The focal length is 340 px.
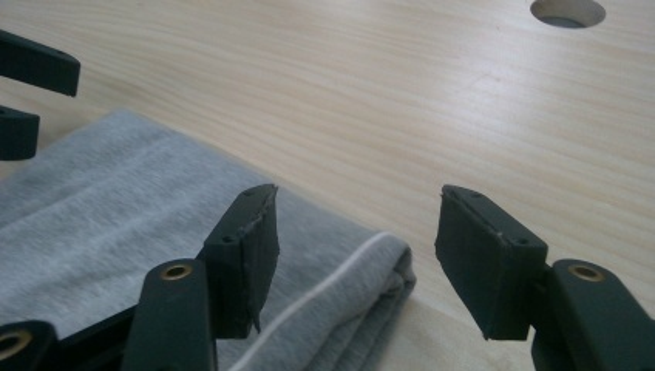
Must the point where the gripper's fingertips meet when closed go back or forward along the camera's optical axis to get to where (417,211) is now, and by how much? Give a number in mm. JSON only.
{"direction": "forward", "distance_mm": 59}

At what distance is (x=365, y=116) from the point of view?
212mm

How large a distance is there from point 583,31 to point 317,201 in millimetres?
230

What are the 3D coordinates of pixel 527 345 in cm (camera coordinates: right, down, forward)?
(7.9, 6.3, 13.1)

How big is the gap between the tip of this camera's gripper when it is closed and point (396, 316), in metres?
0.063

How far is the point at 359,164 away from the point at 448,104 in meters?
0.073

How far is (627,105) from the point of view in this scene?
196 millimetres

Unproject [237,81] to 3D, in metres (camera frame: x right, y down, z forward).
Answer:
(-0.066, -0.076, 0.245)

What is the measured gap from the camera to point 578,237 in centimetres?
15.5

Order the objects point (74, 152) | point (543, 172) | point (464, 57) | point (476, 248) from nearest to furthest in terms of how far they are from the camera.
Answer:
point (476, 248) → point (543, 172) → point (74, 152) → point (464, 57)

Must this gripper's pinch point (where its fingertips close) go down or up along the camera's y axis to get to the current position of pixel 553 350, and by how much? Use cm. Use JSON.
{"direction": "down", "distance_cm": 2.4}

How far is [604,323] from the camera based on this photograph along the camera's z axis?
52 mm

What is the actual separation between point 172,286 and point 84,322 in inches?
4.08

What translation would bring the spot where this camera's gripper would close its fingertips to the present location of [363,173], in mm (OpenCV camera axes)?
(12, -13, 75)

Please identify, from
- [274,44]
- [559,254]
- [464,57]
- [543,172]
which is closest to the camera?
[559,254]

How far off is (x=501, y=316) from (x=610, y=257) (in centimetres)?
11.8

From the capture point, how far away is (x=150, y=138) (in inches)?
7.98

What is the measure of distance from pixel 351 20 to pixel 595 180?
0.205 m

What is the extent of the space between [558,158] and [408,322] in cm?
12.2

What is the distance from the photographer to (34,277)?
15.4 centimetres

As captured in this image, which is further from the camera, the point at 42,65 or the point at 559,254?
the point at 42,65

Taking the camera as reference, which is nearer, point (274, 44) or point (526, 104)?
point (526, 104)

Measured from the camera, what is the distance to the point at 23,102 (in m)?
0.258

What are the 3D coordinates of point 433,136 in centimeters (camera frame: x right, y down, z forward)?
(6.3, -2.8, 19.8)

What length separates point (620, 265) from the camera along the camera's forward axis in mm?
146

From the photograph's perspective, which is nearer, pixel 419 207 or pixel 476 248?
pixel 476 248

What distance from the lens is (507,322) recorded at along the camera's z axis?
0.234ft
